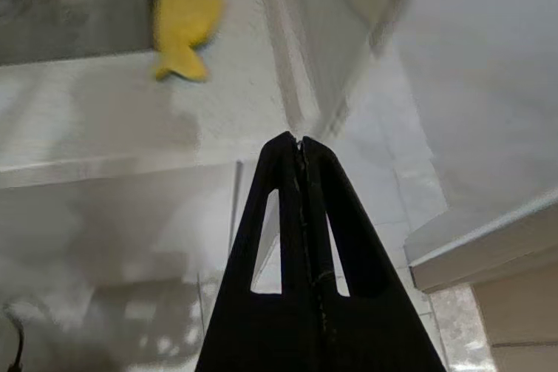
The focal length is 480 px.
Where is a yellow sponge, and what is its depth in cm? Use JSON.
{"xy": [189, 7], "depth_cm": 41.8}
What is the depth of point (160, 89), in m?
0.412
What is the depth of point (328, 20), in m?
0.333
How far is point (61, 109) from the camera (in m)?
0.401
